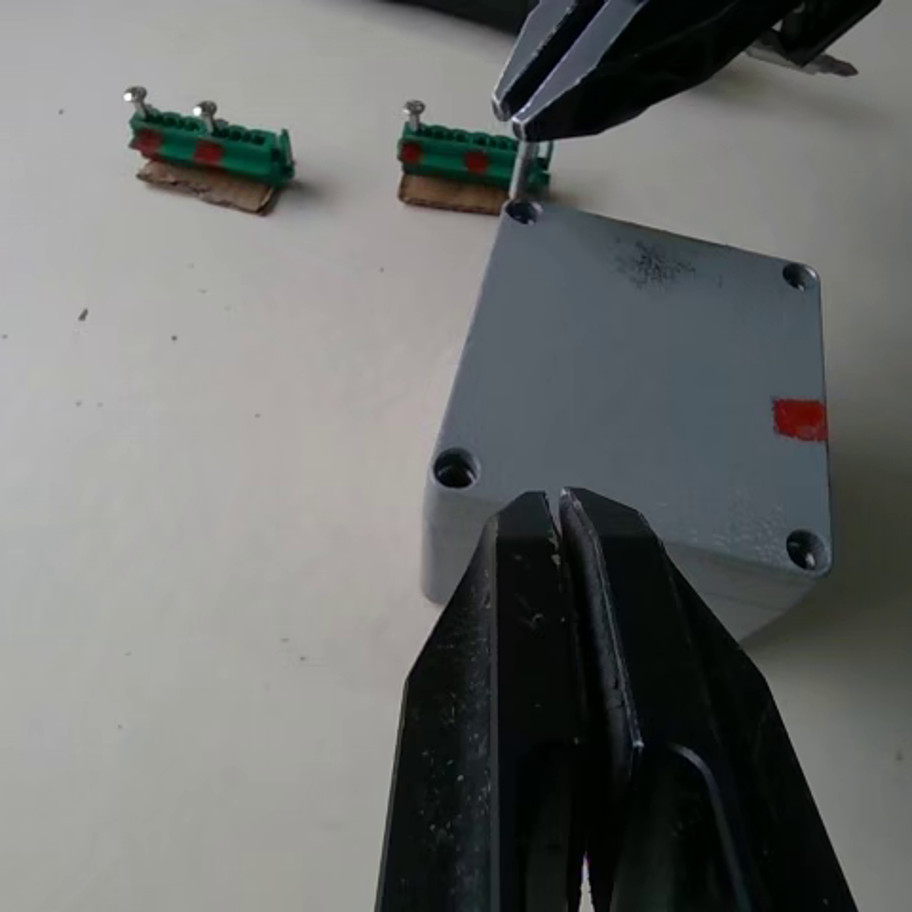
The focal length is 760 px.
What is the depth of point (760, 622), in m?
0.146
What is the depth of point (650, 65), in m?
0.144
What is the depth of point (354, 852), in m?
0.151
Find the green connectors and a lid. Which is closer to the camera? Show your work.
Green connectors: pixel (204, 151), depth ~ 22.6 cm
Lid: pixel (656, 380), depth ~ 14.6 cm
Depths: 14.6 < 22.6
Closer to the camera: lid
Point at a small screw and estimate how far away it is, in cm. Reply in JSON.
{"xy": [523, 171], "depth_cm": 20.3}
